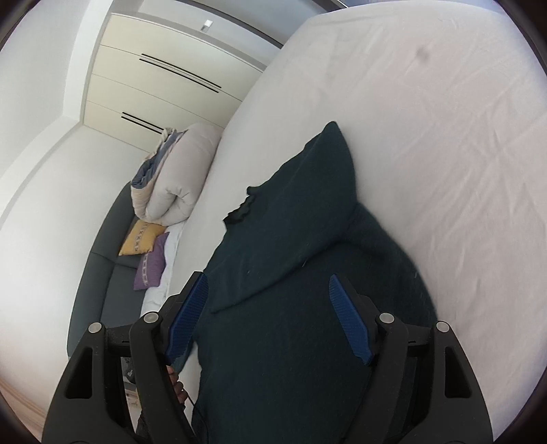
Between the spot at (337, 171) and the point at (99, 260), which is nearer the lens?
That would be the spot at (337, 171).
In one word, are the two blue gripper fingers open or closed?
Open
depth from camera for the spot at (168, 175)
I'd estimate 1.104 metres.
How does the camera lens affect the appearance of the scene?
The wide-angle lens makes the edges of the scene appear curved and distorted.
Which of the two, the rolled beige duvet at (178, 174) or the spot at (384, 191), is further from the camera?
The rolled beige duvet at (178, 174), by depth.
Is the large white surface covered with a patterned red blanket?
No, it is not.
